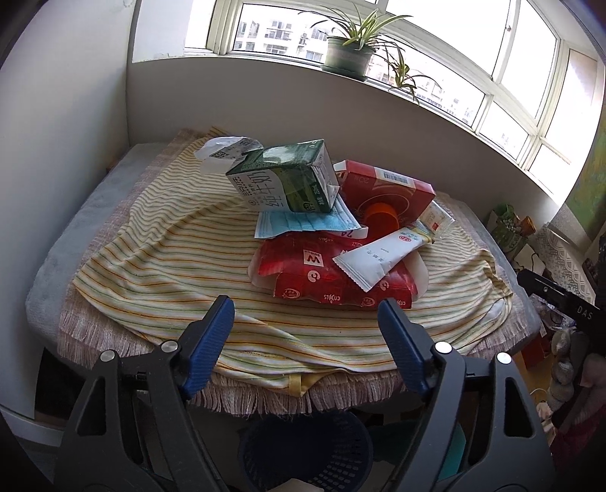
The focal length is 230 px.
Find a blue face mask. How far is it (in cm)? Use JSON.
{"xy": [272, 224], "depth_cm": 22.1}
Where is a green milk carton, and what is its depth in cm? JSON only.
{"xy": [295, 178], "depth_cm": 20.4}
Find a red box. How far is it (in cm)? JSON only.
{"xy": [367, 185], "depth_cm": 26.6}
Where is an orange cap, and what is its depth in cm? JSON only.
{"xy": [379, 216], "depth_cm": 27.0}
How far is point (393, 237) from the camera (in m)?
0.25
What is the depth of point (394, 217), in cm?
26.7
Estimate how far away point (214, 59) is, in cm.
32.5
